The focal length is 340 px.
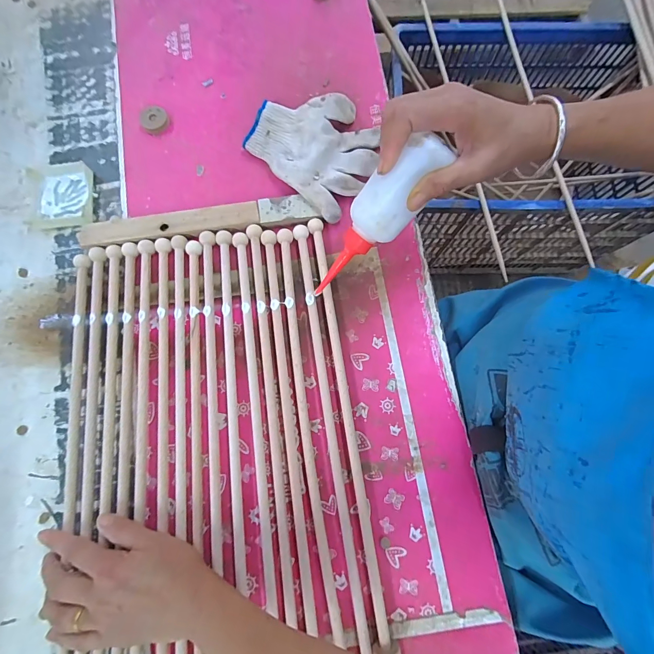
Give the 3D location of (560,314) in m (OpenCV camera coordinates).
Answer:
(0.186, -0.010, 0.271)

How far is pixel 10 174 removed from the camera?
1.425 ft

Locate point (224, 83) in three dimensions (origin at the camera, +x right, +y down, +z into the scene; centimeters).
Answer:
(-13.8, -32.7, 45.7)

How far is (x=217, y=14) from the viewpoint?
1.575 ft

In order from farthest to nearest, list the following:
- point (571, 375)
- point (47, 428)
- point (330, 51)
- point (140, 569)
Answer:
point (330, 51) → point (47, 428) → point (140, 569) → point (571, 375)

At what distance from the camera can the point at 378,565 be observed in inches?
13.47

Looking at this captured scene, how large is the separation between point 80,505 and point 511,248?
0.999 metres

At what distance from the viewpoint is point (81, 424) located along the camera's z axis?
0.375m

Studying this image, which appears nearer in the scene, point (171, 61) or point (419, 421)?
point (419, 421)

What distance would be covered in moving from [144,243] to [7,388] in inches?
8.71

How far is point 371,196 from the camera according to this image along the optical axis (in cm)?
30.4

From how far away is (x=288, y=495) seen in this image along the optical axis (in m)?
0.357

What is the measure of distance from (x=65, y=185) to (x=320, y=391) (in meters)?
0.410

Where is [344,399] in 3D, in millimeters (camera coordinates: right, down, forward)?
(19, 80, 374)

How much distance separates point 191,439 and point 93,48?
54.5 centimetres

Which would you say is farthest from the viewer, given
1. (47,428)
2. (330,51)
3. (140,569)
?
(330,51)

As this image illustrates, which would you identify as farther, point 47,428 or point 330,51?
point 330,51

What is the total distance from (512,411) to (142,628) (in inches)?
14.30

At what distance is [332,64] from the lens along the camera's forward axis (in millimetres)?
454

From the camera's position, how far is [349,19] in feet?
1.531

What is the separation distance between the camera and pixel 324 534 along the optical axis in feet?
1.146

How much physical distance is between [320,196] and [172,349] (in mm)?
246

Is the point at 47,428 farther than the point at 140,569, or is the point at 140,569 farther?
the point at 47,428
